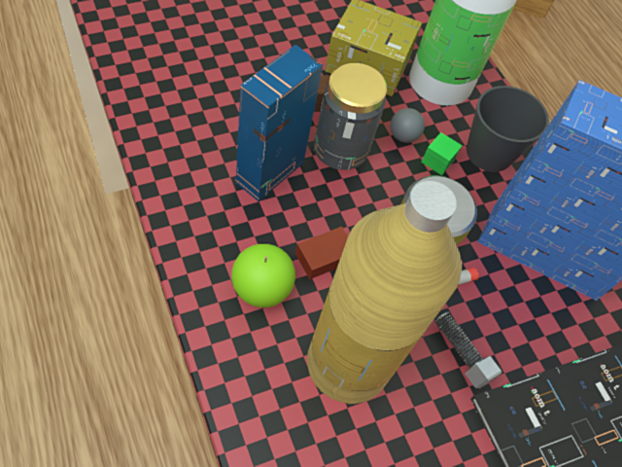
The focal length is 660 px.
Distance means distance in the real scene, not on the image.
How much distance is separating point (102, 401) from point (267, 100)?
1.086 metres

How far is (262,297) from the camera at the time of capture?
67.5 cm

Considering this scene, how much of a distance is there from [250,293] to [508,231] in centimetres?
30.0

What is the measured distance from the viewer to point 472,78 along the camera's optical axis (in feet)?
2.841

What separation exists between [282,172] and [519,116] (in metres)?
0.309

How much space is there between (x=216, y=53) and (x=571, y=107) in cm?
47.9

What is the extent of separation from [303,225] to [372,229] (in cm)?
30.5

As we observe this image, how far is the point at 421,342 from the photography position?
0.720 metres

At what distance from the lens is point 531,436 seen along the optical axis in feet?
2.207

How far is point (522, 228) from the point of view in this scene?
0.739 m

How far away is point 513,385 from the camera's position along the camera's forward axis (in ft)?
2.289

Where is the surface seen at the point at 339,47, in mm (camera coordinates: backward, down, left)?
(-860, -241, -37)

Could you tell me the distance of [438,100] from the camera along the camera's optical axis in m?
0.893

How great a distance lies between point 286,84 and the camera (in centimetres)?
65.5

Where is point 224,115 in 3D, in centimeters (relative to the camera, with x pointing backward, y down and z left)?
(-84.5, -15.2, 11.1)

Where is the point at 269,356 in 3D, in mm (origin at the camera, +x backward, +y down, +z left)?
(-690, 129, 43)

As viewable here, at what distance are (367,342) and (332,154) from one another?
317 millimetres

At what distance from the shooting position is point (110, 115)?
82.2 cm
